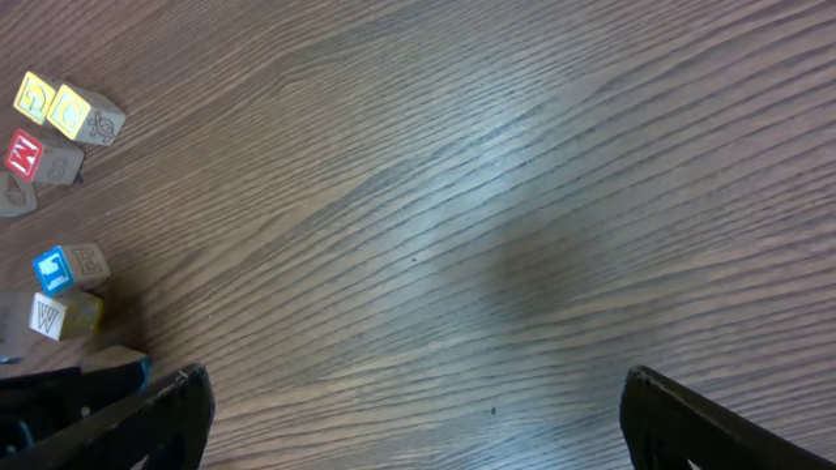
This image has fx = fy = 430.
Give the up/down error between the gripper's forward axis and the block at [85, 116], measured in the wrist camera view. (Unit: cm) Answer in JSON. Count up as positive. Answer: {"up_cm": 2.3}
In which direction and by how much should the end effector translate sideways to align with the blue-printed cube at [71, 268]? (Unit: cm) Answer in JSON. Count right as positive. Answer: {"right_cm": -25.2}
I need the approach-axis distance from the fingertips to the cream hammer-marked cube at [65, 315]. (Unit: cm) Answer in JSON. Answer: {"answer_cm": 18.3}
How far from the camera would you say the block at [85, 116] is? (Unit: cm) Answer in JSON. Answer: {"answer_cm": 29.5}
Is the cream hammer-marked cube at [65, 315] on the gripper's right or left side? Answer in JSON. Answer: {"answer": "left"}
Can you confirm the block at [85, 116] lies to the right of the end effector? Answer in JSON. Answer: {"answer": false}
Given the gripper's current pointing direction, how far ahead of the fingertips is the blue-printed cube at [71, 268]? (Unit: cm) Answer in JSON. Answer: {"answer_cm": 19.4}
